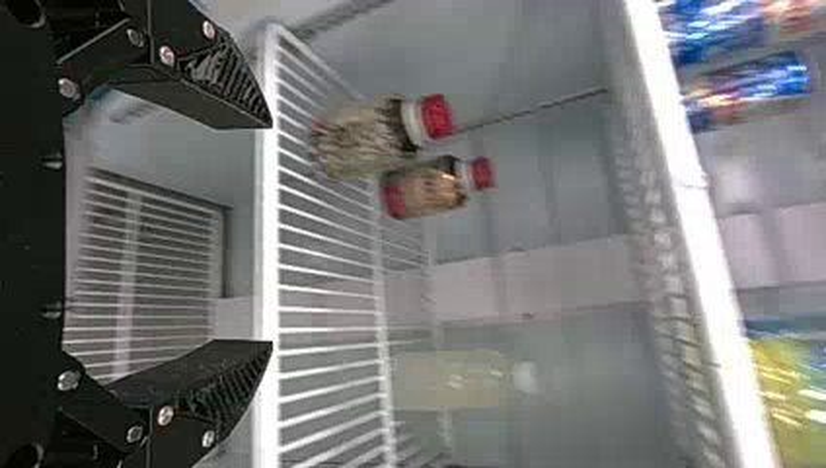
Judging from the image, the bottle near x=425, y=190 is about 126 mm long.
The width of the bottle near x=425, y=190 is 58 mm.
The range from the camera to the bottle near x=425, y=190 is 481 mm.
